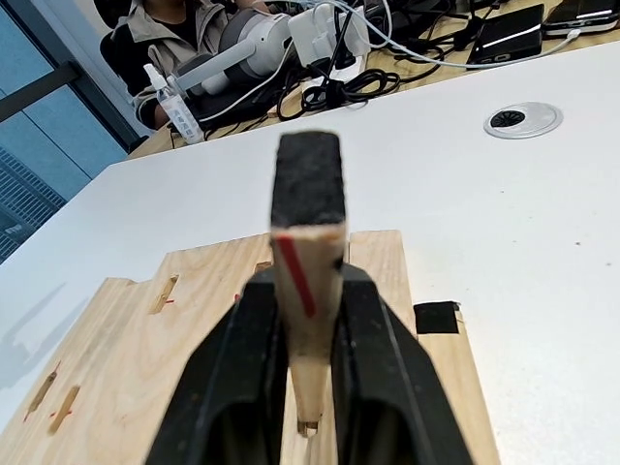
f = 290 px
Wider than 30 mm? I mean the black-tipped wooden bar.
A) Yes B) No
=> B
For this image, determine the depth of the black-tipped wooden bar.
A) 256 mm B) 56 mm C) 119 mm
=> B
